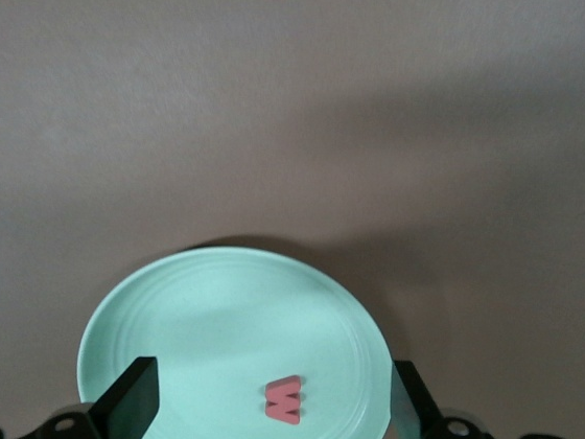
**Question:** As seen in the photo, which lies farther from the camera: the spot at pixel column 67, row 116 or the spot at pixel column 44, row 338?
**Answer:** spot at pixel column 44, row 338

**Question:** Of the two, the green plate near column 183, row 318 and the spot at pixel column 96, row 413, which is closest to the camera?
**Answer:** spot at pixel column 96, row 413

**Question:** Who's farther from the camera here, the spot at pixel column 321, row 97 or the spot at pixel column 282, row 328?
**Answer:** spot at pixel column 282, row 328

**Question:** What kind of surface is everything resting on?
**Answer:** It is a plain, smooth grey-brown surface.

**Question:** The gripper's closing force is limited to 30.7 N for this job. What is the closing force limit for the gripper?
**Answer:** 30.7 N

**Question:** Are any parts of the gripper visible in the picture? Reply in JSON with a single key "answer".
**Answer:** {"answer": "yes"}

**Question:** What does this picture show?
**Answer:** A small pink letter-shaped piece lies on a round mint-green plate, with black gripper fingers at the bottom of the view.

